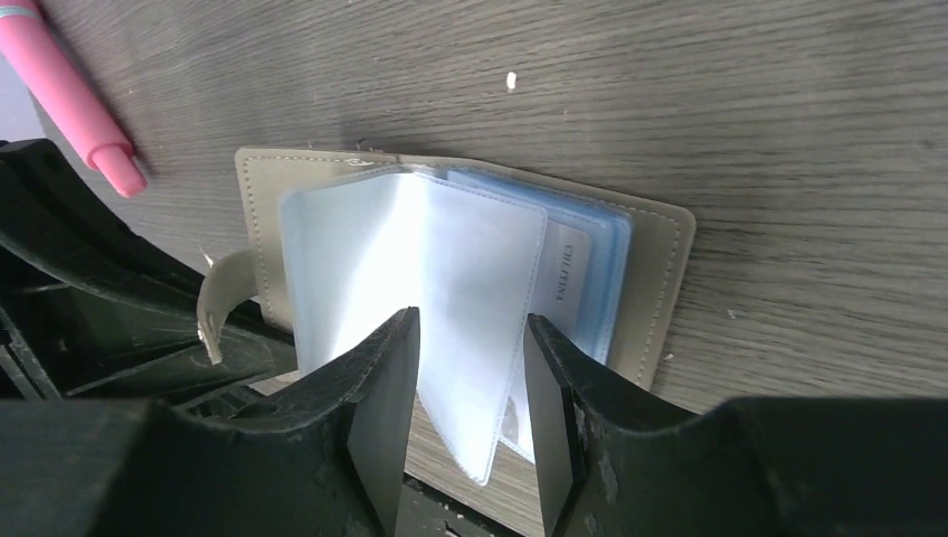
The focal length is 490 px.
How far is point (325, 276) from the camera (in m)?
0.179
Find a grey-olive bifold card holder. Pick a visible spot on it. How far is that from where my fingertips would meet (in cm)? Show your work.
Where the fingertips would meet: pixel (466, 325), depth ≈ 14.9 cm
Grey-olive bifold card holder: pixel (479, 241), depth ≈ 15.2 cm
Ahead = object depth - fingertip depth = 15.2 - 14.9 = 0.3 cm
Right of the fingertips ≈ 0.4 cm
Down from the fingertips ≈ -2.6 cm
Distance = √(ahead² + right² + down²) = √(0.3² + 0.4² + (-2.6)²) = 2.6 cm
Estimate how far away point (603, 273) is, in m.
0.136
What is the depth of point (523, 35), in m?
0.142
